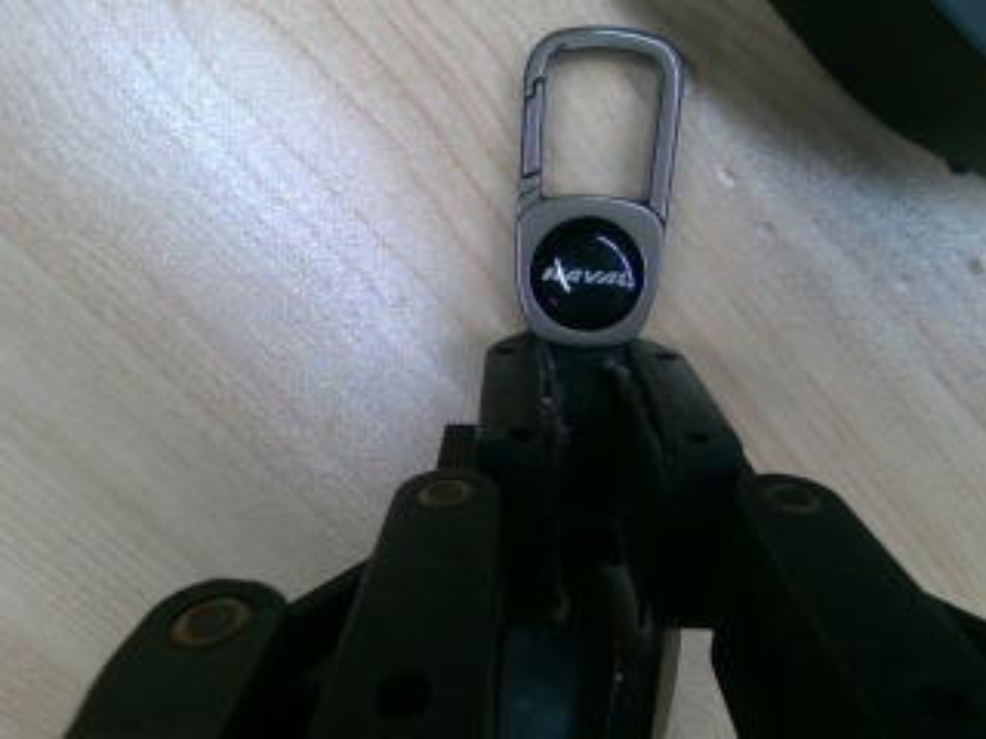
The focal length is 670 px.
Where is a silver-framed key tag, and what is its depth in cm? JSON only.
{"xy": [590, 238], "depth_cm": 8.0}
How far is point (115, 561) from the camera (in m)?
0.119
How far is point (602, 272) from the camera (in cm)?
8.2
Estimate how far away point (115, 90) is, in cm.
9.7
